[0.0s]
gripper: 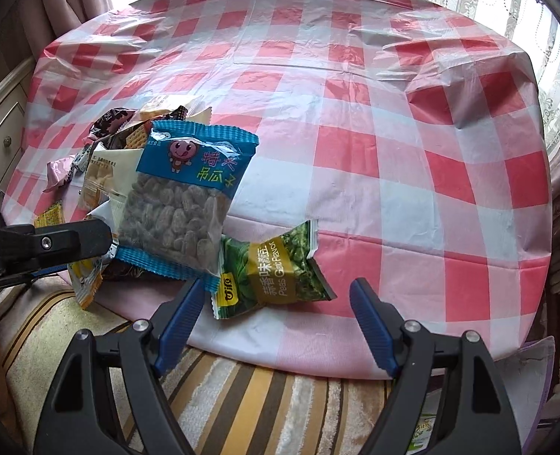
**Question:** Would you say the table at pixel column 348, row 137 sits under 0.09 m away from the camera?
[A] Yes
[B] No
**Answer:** B

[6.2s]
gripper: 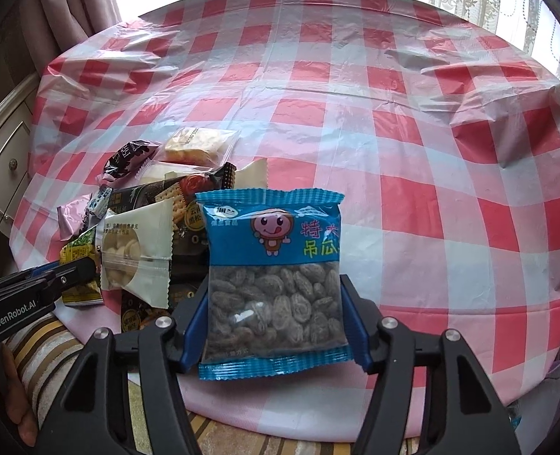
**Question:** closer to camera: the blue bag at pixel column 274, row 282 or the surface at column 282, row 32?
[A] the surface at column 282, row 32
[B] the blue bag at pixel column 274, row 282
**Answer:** B

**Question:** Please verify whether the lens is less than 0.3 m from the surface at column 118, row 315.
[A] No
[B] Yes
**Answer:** B

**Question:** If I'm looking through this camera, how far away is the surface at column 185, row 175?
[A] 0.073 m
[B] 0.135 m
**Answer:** B

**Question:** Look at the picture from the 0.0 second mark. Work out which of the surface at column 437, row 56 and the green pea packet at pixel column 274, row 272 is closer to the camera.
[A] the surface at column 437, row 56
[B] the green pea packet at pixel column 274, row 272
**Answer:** B

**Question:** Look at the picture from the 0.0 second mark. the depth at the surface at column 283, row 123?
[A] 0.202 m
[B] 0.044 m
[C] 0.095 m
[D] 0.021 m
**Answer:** A

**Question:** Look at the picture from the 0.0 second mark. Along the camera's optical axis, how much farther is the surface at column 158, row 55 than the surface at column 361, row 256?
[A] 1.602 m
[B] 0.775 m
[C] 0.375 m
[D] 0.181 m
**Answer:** D

